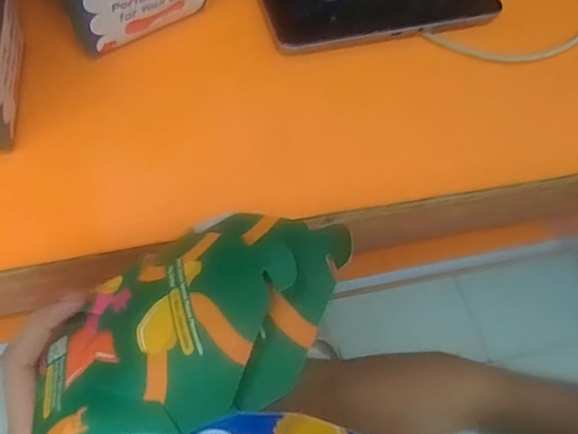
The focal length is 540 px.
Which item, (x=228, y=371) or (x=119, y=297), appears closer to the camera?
(x=228, y=371)

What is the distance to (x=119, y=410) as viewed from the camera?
0.198 meters

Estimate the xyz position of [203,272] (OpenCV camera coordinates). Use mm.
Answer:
(-39, 24, 227)

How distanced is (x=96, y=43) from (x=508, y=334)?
1.083 metres

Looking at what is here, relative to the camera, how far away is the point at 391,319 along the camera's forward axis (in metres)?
1.233

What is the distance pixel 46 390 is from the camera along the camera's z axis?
220mm

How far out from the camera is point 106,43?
33.1 centimetres

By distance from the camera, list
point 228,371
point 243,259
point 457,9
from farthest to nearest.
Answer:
point 457,9 > point 243,259 > point 228,371

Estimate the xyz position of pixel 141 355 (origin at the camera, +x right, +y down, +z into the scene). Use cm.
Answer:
(-6.1, 5.6, 21.0)

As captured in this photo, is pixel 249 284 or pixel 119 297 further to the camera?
pixel 119 297

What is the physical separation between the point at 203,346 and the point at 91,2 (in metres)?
0.212

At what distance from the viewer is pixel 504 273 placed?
116.6cm

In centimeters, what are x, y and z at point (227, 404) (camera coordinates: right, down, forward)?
(-2.4, 6.8, 19.3)

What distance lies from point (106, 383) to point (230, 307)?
0.195 ft

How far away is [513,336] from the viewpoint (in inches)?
46.70

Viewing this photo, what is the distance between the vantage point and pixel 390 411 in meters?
0.236

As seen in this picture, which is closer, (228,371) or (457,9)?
(228,371)

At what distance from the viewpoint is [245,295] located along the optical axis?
210 millimetres

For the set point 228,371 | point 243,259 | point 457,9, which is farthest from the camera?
point 457,9

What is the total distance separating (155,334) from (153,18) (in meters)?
0.220

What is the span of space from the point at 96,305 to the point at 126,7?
0.185 meters

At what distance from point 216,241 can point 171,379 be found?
0.212 feet

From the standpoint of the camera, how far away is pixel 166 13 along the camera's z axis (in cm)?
34.4
